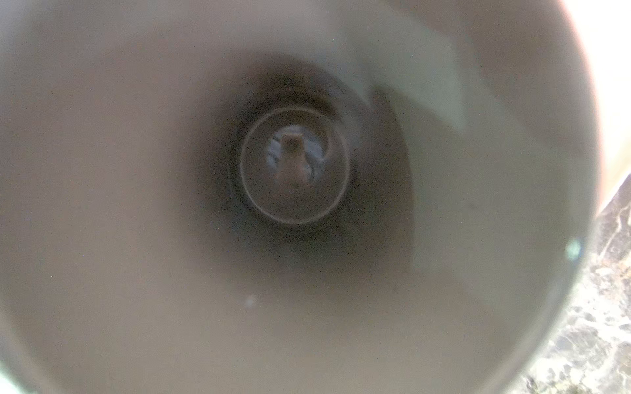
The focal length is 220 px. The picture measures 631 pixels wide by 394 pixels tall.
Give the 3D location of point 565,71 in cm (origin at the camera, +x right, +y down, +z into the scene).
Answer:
(5.3, -2.5, 4.6)

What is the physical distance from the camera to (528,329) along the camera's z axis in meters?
0.044

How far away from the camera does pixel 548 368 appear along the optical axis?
0.213 meters

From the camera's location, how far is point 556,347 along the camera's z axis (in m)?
0.207

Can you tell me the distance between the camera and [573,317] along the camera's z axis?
7.93 inches

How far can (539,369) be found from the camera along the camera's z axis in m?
0.212

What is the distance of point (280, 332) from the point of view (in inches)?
3.06

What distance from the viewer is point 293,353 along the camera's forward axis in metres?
0.059

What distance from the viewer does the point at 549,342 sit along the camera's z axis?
8.07 inches

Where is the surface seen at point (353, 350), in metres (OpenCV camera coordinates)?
(0.013, 0.048, 0.073)

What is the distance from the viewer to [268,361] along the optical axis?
66 mm

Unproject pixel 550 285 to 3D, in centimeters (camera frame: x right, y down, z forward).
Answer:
(4.8, 1.7, 4.5)
